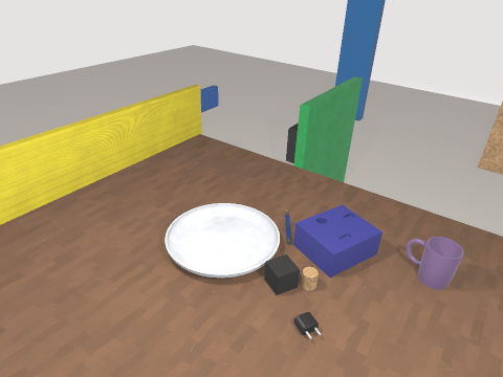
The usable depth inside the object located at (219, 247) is 2.3 centimeters.
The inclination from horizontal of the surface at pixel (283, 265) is 0 degrees.
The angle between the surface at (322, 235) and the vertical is 89 degrees.
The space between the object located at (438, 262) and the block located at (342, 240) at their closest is 5.6 centimeters.
